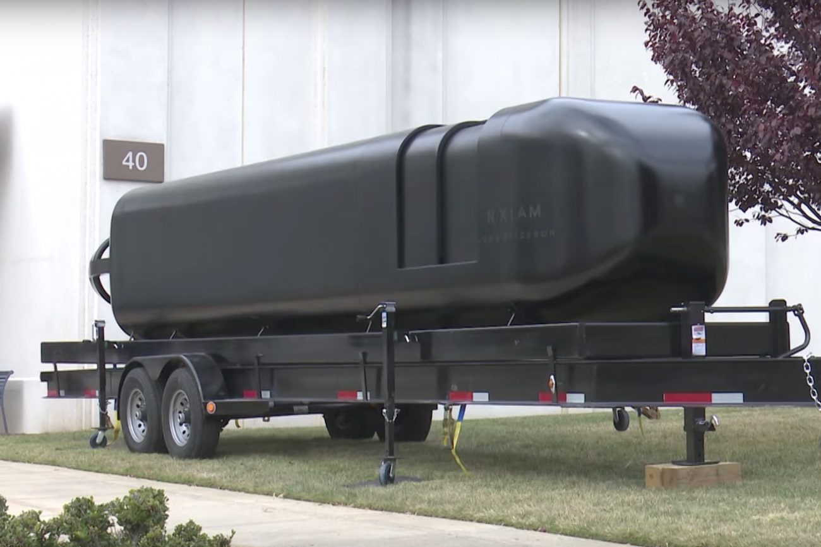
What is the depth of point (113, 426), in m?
15.97
